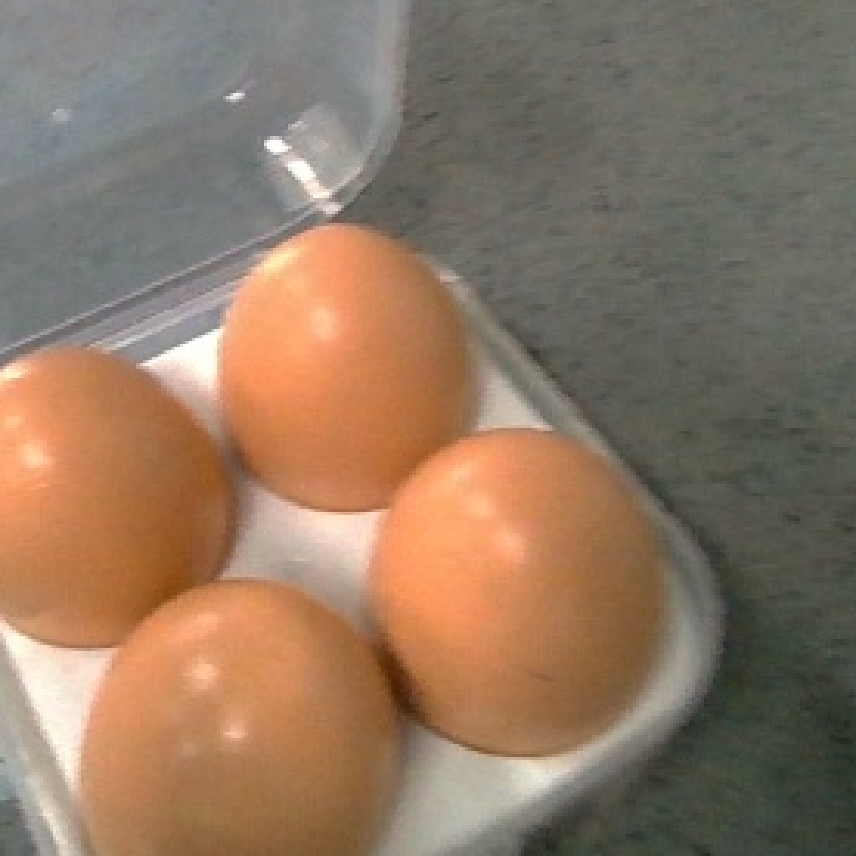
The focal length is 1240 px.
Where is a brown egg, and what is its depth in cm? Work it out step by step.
Location: (234, 752)
Edge pixels: (84, 722), (394, 800)
Apparent size = √((394 - 84)² + (800 - 722)²) = 320 px
Actual size ≈ 4.1 cm
Depth = focal length · actual size / apparent size = 1240 · 4.1 / 320 = 15.9 cm
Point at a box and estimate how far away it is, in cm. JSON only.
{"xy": [668, 665], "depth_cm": 17.4}
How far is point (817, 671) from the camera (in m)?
0.21
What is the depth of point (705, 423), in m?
0.24
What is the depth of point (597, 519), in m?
0.17
